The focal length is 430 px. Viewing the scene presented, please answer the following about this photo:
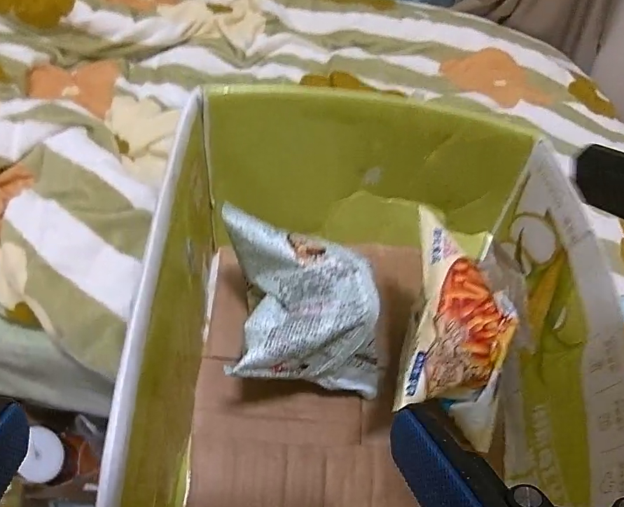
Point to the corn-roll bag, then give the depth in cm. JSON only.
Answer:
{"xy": [304, 314], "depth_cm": 22.6}

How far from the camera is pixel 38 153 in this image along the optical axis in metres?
0.534

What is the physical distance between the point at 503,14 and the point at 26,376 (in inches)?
60.14

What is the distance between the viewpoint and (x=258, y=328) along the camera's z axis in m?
0.223

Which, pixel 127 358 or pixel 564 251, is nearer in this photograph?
pixel 127 358

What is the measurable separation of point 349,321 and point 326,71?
692mm

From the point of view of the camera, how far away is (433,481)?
8.6 cm

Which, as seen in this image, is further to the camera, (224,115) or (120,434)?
(224,115)

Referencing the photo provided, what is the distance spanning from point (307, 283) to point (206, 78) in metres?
0.648

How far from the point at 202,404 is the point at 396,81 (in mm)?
752

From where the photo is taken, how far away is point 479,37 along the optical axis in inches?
36.72

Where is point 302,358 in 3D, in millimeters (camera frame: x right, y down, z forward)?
(-4, 55, 224)

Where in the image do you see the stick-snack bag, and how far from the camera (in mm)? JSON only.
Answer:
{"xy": [459, 327], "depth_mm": 219}

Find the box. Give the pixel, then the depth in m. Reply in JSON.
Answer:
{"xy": [142, 340], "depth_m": 0.154}

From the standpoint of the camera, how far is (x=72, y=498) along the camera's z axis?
587mm

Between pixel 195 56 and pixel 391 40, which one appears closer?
pixel 195 56

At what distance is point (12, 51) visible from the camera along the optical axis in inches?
26.51

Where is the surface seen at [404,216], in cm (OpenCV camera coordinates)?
(7.3, -2.9, 33.1)

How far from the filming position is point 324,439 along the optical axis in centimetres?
25.3

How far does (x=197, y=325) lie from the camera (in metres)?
0.256
